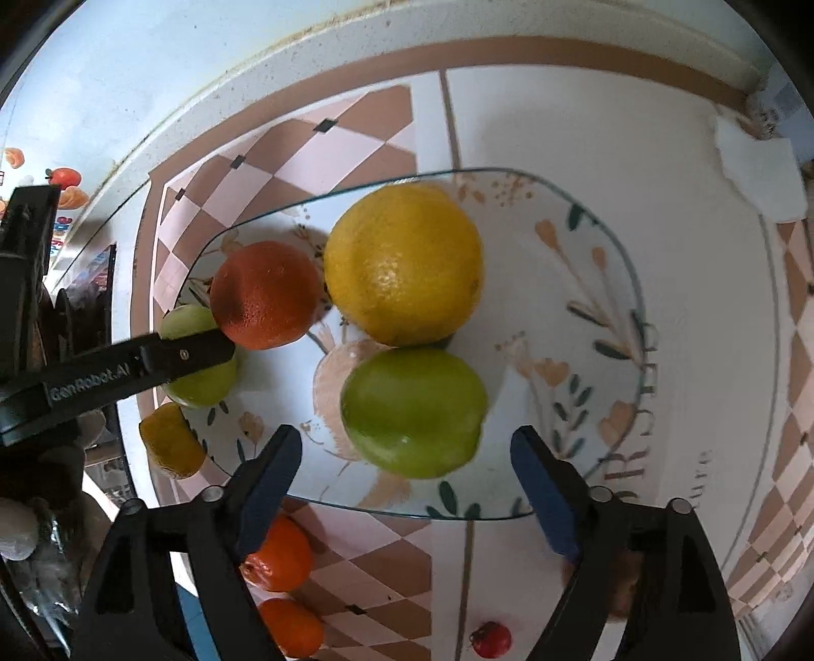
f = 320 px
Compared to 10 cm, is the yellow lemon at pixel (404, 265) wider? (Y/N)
N.
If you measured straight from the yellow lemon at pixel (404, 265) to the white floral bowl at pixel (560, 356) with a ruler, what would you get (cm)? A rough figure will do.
Roughly 9 cm.
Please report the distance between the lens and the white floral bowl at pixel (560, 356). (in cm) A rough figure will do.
Roughly 13 cm.
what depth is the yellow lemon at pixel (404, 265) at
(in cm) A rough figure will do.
Roughly 10 cm.
